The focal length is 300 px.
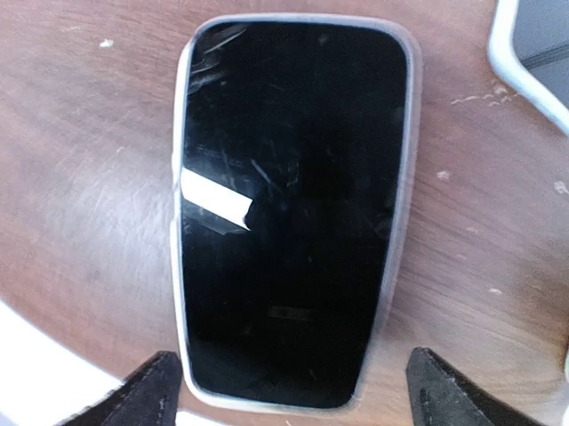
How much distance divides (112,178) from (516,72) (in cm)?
17.4

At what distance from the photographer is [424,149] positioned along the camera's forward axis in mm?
107

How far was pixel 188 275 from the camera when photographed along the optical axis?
0.104 m

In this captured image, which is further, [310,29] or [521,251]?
[521,251]

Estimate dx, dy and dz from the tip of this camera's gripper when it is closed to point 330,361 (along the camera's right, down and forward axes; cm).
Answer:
(1.5, 0.5, 1.6)

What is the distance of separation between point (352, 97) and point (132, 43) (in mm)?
91

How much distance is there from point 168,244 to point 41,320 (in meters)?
0.100

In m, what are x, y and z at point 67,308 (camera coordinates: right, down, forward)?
(-0.111, 0.049, 0.117)

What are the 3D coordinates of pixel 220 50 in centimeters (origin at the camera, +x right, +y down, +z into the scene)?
(-2.3, -5.4, 8.9)

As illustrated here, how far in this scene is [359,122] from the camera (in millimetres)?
93

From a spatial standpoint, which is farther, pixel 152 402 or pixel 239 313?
pixel 239 313

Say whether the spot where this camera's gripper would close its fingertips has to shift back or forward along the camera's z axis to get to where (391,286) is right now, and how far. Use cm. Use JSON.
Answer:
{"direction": "forward", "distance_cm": 2.4}

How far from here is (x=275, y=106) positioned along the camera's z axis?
93mm

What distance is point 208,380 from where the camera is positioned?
0.111m

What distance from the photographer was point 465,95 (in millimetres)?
103

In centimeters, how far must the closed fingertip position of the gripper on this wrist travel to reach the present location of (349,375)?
3.2

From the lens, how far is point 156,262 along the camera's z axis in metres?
0.113

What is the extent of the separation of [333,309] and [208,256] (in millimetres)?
49

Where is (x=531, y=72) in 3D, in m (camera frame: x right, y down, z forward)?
(0.105, -0.060, 0.092)

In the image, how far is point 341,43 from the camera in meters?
0.086

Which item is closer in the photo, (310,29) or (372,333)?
(310,29)

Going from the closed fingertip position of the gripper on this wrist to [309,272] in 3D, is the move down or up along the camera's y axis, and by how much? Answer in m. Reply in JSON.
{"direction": "up", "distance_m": 0.033}

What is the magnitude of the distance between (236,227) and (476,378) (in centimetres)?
15.2

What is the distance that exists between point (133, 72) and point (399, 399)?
0.639ft

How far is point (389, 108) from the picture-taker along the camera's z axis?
90 millimetres
